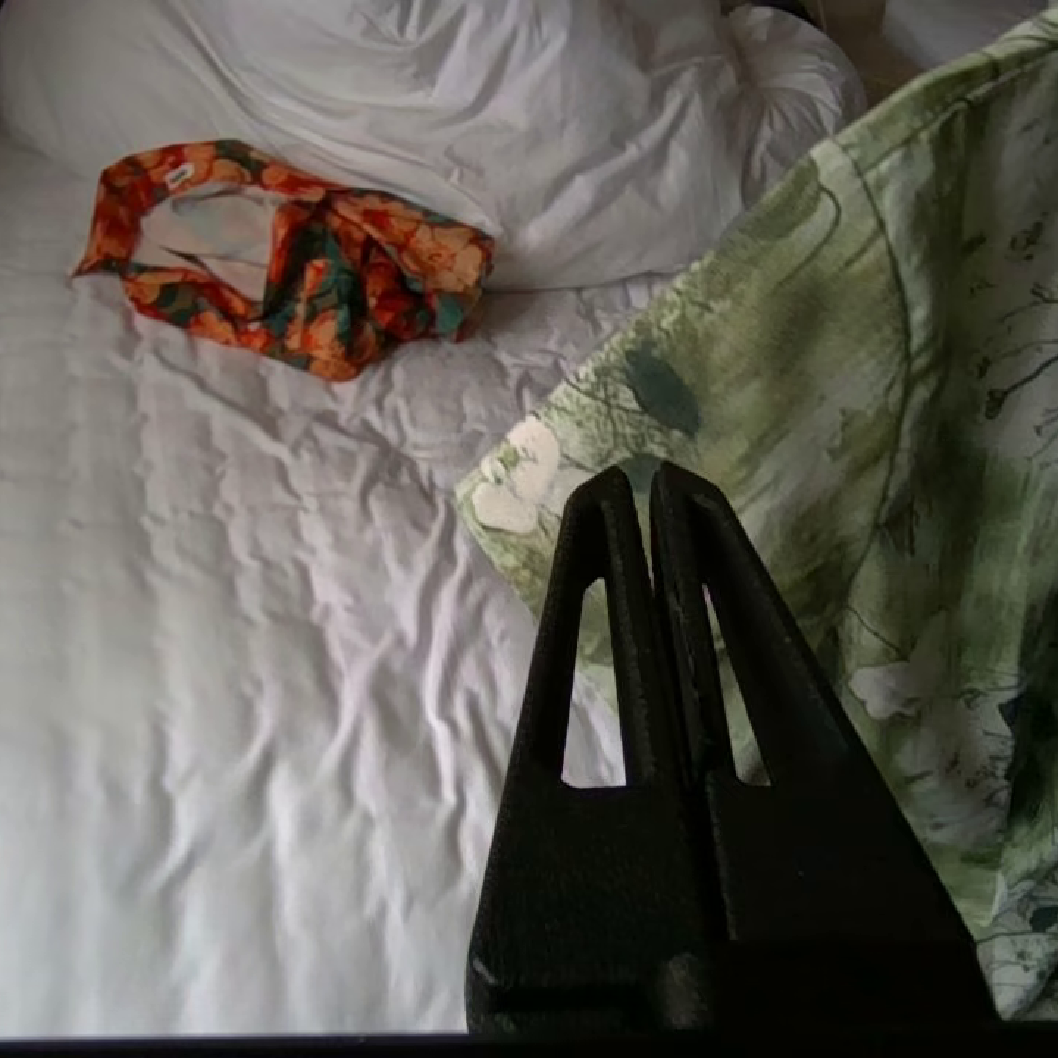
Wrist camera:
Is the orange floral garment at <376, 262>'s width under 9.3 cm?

no

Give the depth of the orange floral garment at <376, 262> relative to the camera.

100.2 cm

